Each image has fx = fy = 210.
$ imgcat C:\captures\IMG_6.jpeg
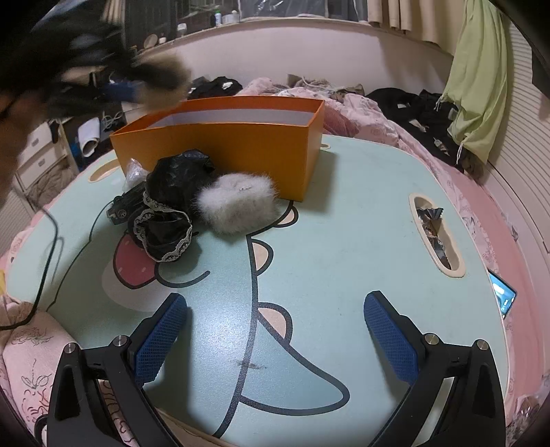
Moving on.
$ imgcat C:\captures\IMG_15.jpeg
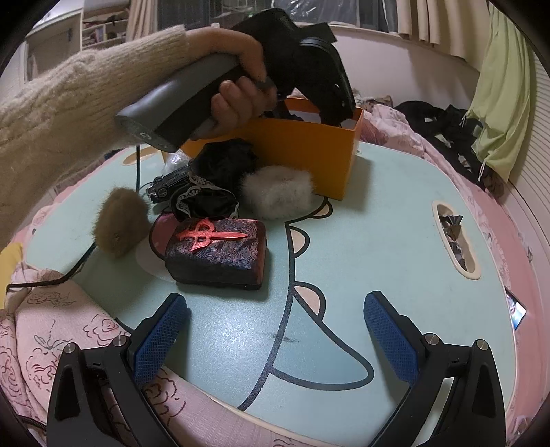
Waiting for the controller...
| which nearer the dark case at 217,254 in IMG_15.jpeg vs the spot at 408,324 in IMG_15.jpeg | The spot at 408,324 in IMG_15.jpeg |
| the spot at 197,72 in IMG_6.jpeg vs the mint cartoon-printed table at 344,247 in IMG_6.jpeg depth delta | 100 cm |
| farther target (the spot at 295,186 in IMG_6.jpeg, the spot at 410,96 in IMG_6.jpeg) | The spot at 410,96 in IMG_6.jpeg |
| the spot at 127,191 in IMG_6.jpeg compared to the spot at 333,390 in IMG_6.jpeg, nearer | The spot at 333,390 in IMG_6.jpeg |
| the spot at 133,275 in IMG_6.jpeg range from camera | 12 cm |
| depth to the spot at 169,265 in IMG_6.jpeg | 13 cm |
